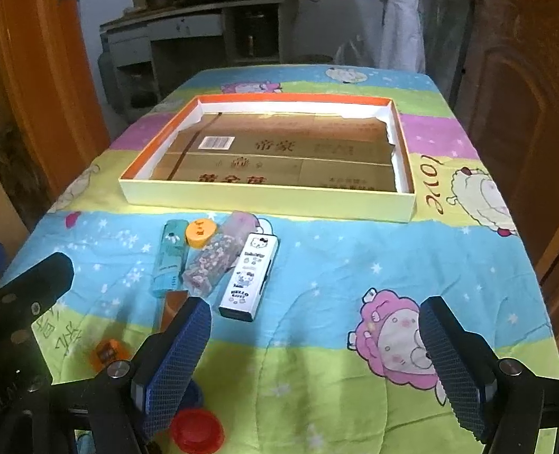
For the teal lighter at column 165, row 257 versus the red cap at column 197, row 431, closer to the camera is the red cap.
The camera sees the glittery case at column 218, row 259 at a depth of 25.3 cm.
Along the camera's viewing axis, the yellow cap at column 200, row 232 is 28.4 cm out.
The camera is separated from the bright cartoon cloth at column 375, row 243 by 27.1 cm.
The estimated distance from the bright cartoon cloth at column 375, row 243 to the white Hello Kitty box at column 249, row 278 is 11.1 cm.
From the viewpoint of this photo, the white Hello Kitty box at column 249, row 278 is 24.4 cm away.
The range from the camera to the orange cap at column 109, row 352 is 20.0 cm.
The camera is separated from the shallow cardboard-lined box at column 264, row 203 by 29.9 cm.
